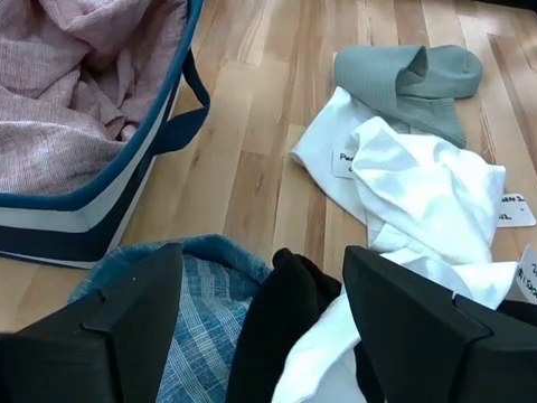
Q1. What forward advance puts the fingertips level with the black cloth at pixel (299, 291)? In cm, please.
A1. 6.5 cm

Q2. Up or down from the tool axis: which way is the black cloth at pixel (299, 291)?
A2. down

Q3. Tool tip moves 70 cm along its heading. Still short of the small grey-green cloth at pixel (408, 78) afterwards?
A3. no

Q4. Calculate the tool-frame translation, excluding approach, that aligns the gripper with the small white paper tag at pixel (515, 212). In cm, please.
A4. right by 26.8 cm; down by 7.0 cm

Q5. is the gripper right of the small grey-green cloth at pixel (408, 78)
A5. no

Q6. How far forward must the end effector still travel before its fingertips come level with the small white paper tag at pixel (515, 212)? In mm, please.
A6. 233 mm

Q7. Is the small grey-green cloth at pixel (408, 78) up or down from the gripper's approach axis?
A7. up

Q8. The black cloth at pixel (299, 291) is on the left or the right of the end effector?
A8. right

